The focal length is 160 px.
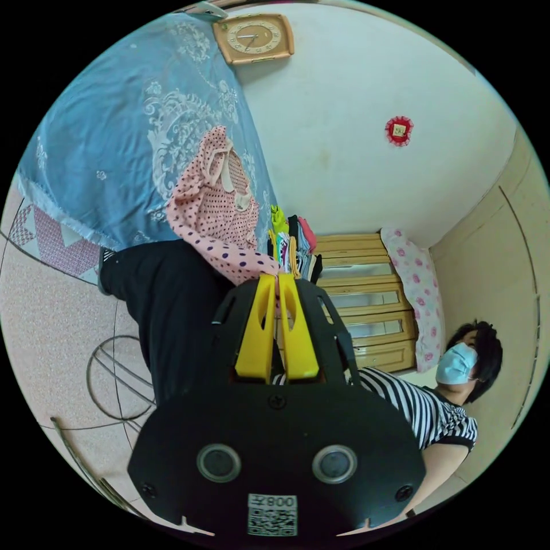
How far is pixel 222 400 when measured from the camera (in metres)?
0.046

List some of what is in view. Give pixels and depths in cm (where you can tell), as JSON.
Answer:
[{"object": "wall clock", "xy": [254, 36]}, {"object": "blue patterned bedspread", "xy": [109, 137]}, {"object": "pink spotted short sleeve", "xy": [214, 208]}, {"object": "wooden dresser", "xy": [367, 309], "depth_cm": 168.7}, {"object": "pink speckled tile floor", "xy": [51, 338]}]

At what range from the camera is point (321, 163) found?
108.2 cm

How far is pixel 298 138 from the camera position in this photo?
884mm

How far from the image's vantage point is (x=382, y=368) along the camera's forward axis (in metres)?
1.424

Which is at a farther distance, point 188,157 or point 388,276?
point 388,276

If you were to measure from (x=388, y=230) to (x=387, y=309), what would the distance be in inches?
41.41

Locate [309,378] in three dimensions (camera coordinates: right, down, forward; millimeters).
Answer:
(14, 43, 61)

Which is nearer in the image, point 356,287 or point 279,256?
point 279,256

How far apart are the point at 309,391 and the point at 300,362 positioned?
0.63 inches

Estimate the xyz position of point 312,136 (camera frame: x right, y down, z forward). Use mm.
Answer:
(250, -1018, 858)

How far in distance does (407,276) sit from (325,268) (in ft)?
3.515

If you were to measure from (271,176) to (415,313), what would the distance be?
2042 mm

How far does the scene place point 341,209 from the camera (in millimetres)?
1611

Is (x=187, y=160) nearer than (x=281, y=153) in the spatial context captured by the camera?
Yes

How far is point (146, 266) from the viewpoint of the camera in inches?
11.85

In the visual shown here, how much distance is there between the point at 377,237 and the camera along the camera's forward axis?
188.4 cm

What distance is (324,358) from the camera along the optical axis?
66 mm
